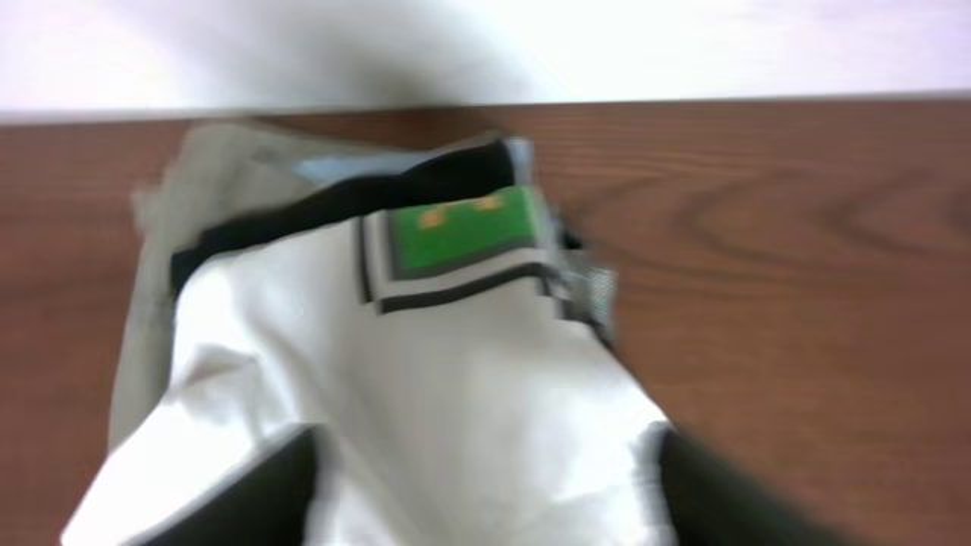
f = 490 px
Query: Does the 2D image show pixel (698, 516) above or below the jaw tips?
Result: below
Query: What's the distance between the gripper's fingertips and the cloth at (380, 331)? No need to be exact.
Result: 4 in
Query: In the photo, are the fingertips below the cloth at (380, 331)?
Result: yes
